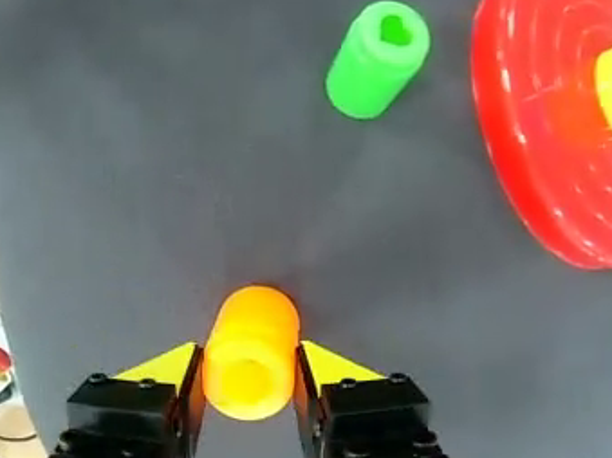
The surface at (212, 421) has a depth from the camera of 0.152 m.
In this image, the depth of the orange cylinder @ (250, 354) is roughly 0.091 m.
From where the picture was taken, the green cylinder @ (378, 58) is about 0.099 m away.
The estimated depth of the surface at (239, 439) from the camera is 0.153 m.
The surface at (177, 141) and the green cylinder @ (378, 58) sit about 0.088 m from each other.
The real-world distance between the orange cylinder @ (250, 354) and the surface at (221, 163) is approximately 0.083 m.
The estimated depth of the surface at (428, 146) from the camera is 0.151 m.
The estimated distance from the surface at (428, 146) to the surface at (347, 300) is 0.071 m.
